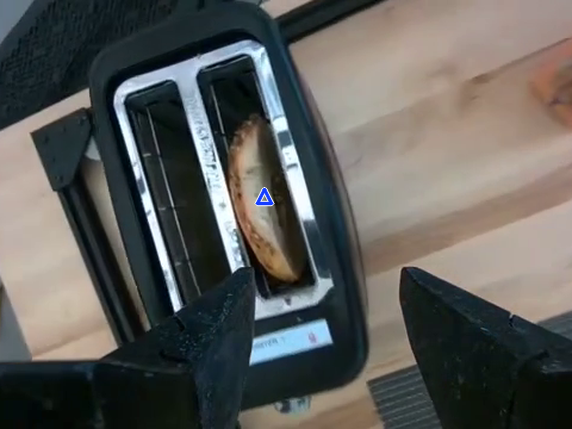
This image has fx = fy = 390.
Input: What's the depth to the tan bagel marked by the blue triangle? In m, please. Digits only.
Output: 0.196
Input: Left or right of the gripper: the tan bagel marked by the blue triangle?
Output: left
